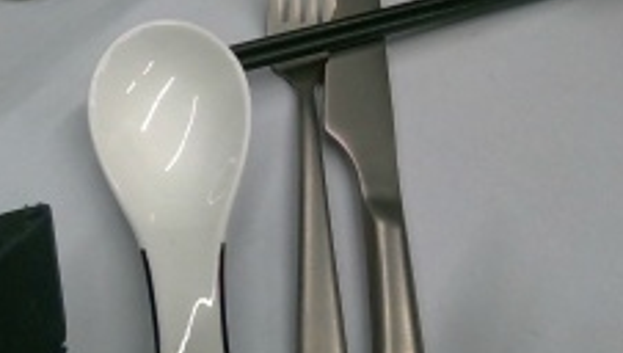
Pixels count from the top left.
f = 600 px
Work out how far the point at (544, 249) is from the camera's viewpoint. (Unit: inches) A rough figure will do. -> about 6 in
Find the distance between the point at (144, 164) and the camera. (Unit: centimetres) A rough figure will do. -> about 15 cm
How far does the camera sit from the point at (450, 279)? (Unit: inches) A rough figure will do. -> about 6 in
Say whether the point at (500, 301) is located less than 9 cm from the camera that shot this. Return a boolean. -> false
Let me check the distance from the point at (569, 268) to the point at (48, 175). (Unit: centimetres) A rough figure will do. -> about 14 cm
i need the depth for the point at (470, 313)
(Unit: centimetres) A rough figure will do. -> about 14 cm
